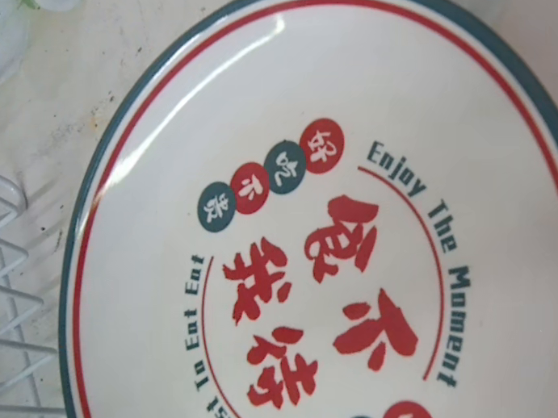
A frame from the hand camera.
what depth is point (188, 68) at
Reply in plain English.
0.219 m.
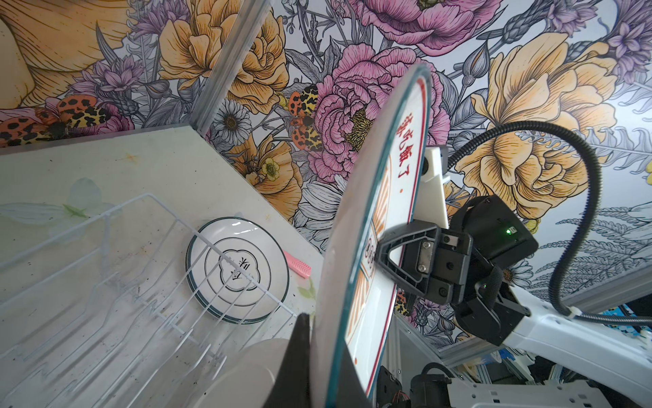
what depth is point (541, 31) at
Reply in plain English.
0.425 m.
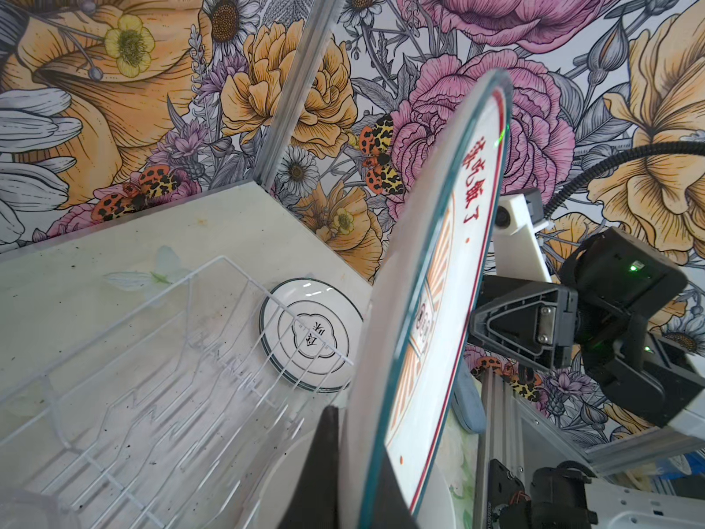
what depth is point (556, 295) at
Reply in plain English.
0.239 m.
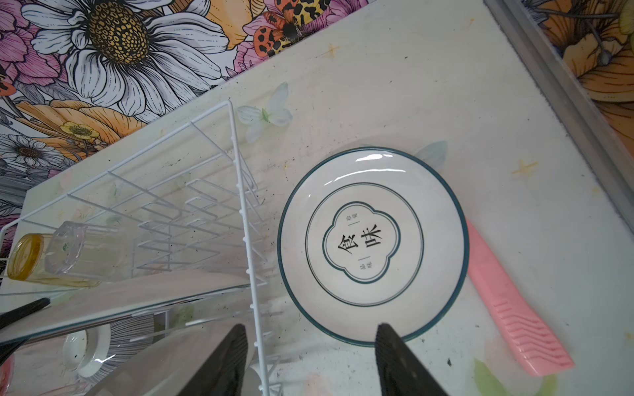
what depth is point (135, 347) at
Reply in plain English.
0.286 m.
